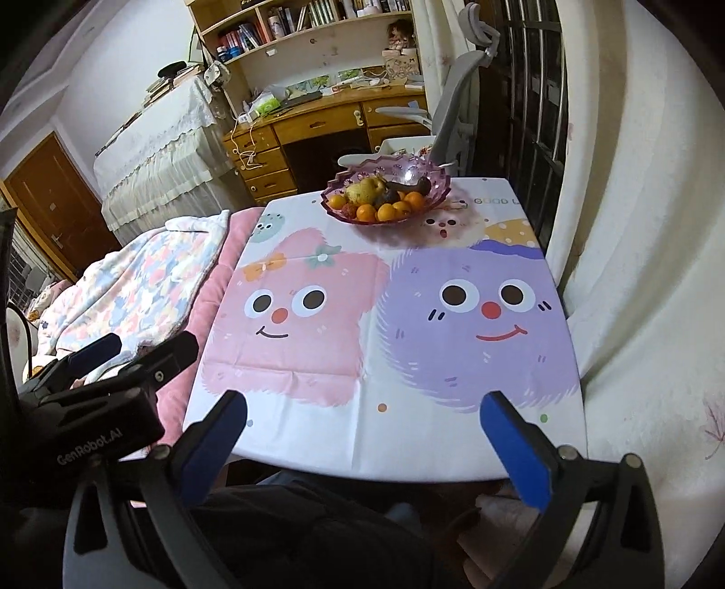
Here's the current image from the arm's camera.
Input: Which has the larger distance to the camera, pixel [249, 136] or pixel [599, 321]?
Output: pixel [249, 136]
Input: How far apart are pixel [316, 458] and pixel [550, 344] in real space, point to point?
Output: 38.0 cm
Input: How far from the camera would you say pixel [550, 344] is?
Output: 35.1 cm
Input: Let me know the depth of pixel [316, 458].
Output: 34.2 cm
